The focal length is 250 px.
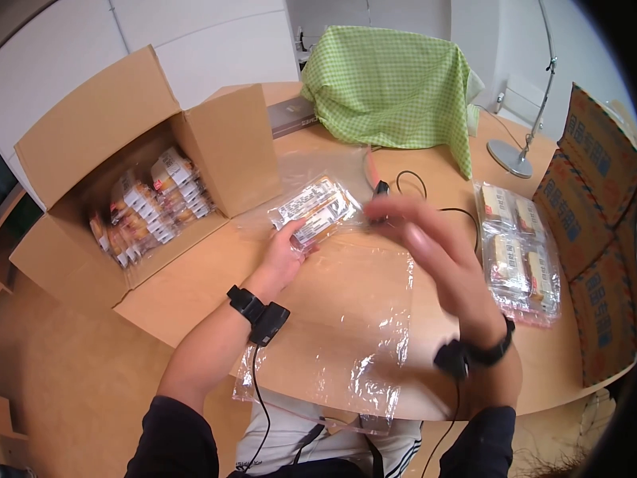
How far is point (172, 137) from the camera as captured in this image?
45.7cm

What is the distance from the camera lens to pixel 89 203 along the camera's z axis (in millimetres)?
366

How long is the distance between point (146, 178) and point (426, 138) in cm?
75.0

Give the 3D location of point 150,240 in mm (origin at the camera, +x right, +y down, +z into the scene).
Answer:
(-377, 3, 460)

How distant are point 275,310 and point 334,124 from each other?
56.4cm

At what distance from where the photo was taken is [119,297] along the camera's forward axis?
0.388 metres

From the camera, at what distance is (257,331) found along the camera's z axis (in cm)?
34.2

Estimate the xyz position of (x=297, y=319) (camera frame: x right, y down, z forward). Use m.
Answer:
(-0.033, 0.138, 0.405)

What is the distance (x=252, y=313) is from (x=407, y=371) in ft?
0.863

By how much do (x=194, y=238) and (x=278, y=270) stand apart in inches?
9.55

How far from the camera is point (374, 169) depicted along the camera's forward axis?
58.5 centimetres

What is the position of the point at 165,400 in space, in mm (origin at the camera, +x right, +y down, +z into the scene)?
(-194, 220, 225)

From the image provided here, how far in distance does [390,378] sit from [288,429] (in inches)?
12.87

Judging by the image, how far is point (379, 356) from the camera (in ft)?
1.144

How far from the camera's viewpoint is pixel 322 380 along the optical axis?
334 mm

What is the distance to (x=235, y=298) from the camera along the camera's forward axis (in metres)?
0.356

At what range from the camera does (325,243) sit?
1.556 ft
